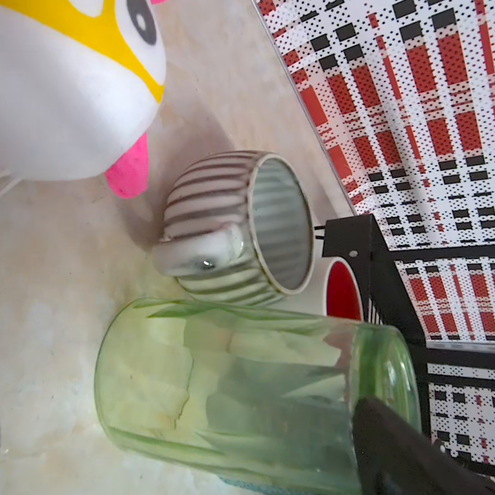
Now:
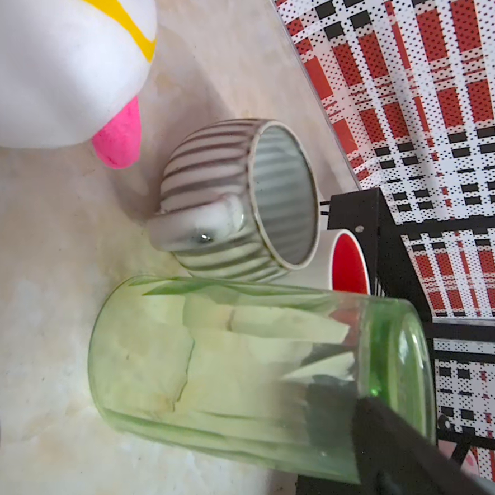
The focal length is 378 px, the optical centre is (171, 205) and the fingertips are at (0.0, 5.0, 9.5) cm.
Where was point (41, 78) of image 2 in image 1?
[67, 122]
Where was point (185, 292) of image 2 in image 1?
[187, 315]
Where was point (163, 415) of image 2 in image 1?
[165, 432]
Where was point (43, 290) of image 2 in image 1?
[54, 311]
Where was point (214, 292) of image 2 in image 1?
[215, 316]
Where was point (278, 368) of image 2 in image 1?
[275, 389]
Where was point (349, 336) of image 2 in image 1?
[340, 359]
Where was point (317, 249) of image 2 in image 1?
[312, 275]
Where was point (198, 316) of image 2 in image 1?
[199, 339]
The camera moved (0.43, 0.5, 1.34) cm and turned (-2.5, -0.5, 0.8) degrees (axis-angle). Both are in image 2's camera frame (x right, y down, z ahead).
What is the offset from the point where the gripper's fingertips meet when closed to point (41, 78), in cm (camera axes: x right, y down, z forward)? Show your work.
In image 1: (67, 122)
Lens distortion: small
Corrected for the turn = (67, 122) rotated by (2.5, 0.5, -0.8) degrees = (68, 106)
Disparity in y = 106 − 78 = 28 px
Pixels from centre = 106 − 205 = -99 px
Depth = (focal length × move down − pixels from centre × move ahead) ÷ disparity = (378 × 0.5 − (-99) × 1.34) ÷ 28 = (189 − (-132.66)) ÷ 28 = 321.66 ÷ 28 = 11.5 cm
Right of the camera ≈ -3.9 cm
Down from the camera ≈ -3.6 cm
From the fingertips = (right, down, depth) − fingertips = (-3.9, -3.6, 11.5) − (0.0, 5.0, 9.5) = (-3.9, -8.6, 2.0) cm
Between the fingers? no
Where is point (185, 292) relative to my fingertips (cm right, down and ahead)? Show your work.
In image 1: (187, 315)
Lens distortion: small
Corrected for the turn = (187, 315) rotated by (2.5, 0.5, -0.8) degrees = (192, 297)
Disparity in x = 192 − 185 = 7 px, too small to triangulate
Depth ≈ 18.3 cm
Right of the camera ≈ 0.7 cm
Down from the camera ≈ 4.0 cm
From the fingertips = (right, down, depth) − fingertips = (0.7, 4.0, 18.3) − (0.0, 5.0, 9.5) = (0.7, -1.0, 8.8) cm
Between the fingers? no
